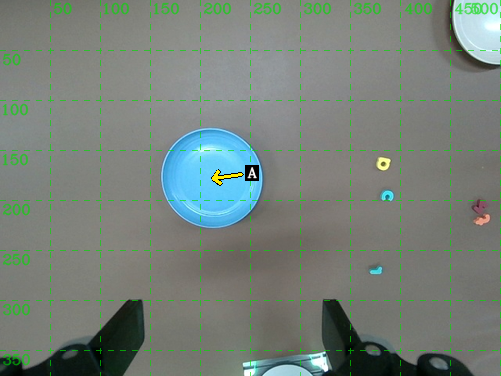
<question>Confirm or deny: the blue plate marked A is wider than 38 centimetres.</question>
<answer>no</answer>
